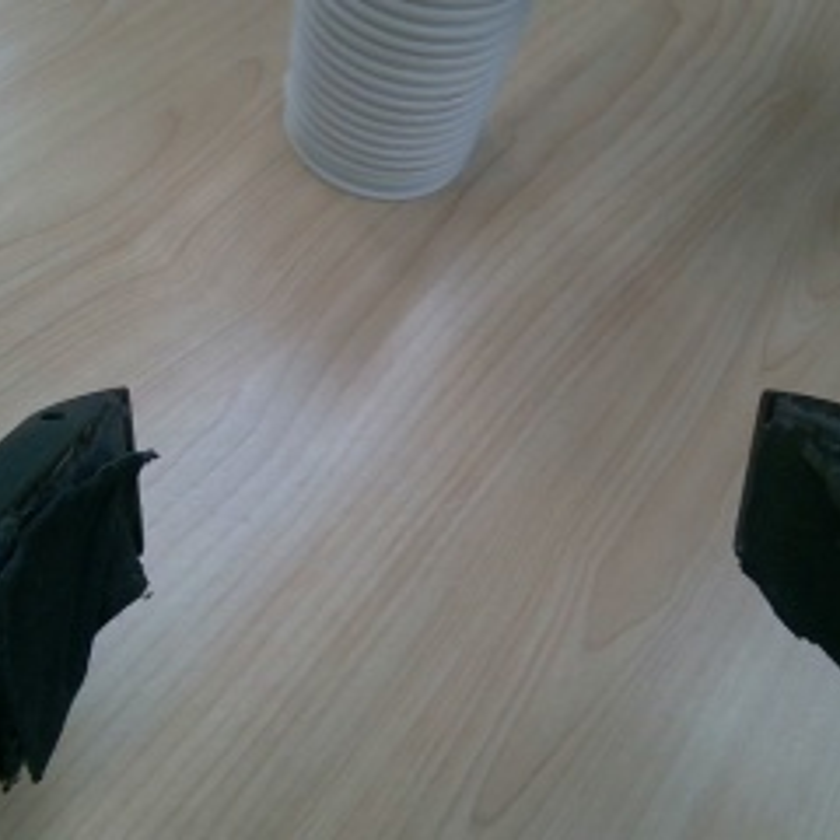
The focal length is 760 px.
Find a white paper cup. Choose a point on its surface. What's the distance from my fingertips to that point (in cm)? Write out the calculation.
Where the fingertips would meet: at (428, 471), depth ≈ 11.4 cm
White paper cup: at (397, 68), depth ≈ 22.5 cm
Forward = object depth - fingertip depth = 22.5 - 11.4 = 11.1 cm
Right of the fingertips ≈ 0.0 cm
Down from the fingertips ≈ -11.2 cm
Straight-line distance = sqrt(forward^2 + right^2 + down^2) = sqrt(11.1^2 + 0.0^2 + (-11.2)^2) = 15.8 cm
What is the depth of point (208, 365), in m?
0.237
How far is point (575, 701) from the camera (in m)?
0.214
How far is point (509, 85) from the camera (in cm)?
31.3
